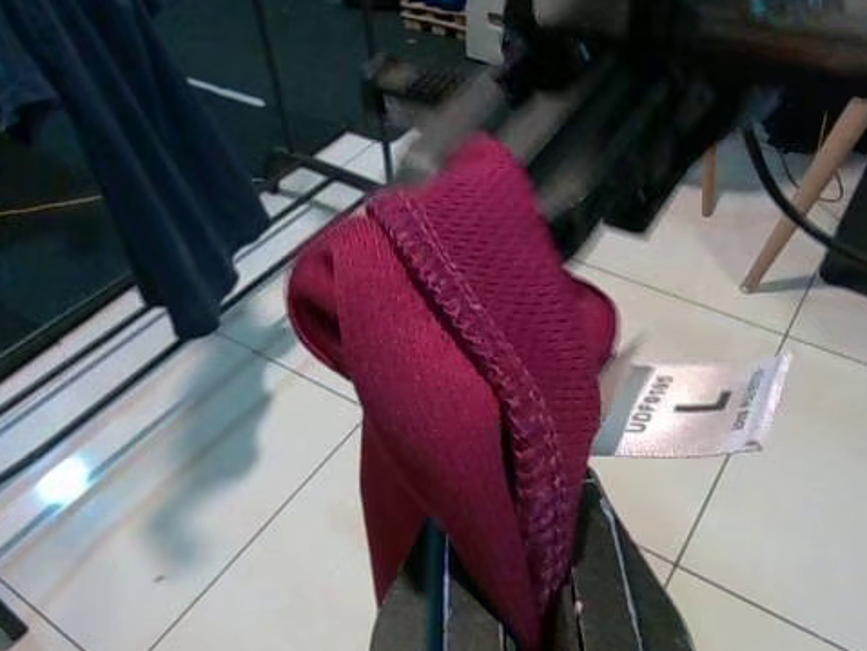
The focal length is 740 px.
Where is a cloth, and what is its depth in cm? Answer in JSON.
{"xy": [438, 298], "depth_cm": 8.3}
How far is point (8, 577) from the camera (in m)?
1.040
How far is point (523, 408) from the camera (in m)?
0.079
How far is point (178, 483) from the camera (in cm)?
114.0
